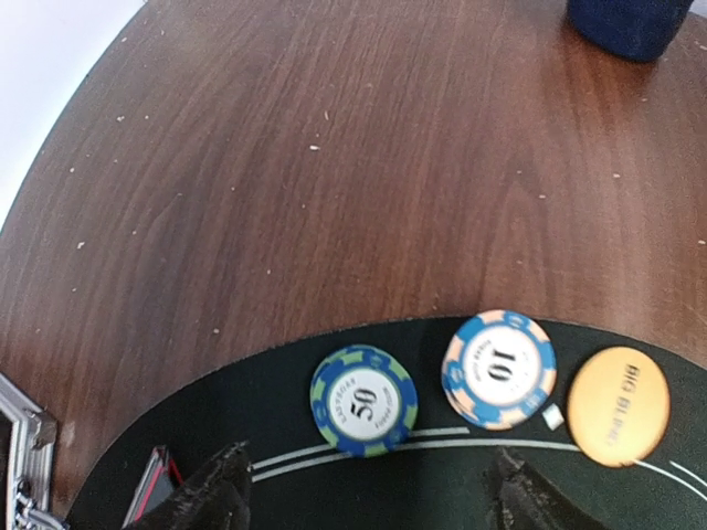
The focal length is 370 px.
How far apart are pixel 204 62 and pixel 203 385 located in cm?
24.0

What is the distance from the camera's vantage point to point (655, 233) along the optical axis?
14.4cm

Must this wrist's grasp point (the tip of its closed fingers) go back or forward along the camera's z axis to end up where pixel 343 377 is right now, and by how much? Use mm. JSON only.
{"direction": "forward", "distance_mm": 44}

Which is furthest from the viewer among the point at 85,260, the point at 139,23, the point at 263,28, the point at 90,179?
the point at 139,23

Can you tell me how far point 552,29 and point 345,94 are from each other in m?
0.159

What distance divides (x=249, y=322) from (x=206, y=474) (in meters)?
0.095

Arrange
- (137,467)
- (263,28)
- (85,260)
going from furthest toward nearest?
(263,28), (85,260), (137,467)

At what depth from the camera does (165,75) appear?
9.73 inches

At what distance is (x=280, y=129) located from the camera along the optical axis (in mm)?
200

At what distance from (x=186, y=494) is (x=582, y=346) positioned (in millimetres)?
147

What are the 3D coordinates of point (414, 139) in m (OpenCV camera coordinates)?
(0.026, -0.070, 0.182)

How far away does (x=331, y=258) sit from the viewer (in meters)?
0.167

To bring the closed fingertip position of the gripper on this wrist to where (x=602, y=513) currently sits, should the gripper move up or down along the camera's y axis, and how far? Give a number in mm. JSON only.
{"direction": "down", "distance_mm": 45}

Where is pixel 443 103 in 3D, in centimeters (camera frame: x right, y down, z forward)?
(4.4, -9.5, 18.7)

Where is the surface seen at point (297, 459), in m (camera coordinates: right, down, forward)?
(-0.027, 0.075, 0.138)

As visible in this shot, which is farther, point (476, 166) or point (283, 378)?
point (476, 166)

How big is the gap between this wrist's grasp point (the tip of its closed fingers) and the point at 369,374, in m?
0.046

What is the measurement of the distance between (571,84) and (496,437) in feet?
0.656

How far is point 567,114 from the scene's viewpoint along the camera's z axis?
0.174m

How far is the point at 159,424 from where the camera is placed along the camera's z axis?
15.1cm

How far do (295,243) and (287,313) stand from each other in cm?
3.4

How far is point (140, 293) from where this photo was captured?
18.0 centimetres

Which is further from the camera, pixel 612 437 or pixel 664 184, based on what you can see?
pixel 664 184

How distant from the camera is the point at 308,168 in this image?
0.186 m

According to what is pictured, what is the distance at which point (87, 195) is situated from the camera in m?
0.217

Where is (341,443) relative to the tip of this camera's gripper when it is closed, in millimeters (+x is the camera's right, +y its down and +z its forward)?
(-9, 10, 36)

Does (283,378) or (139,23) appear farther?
(139,23)
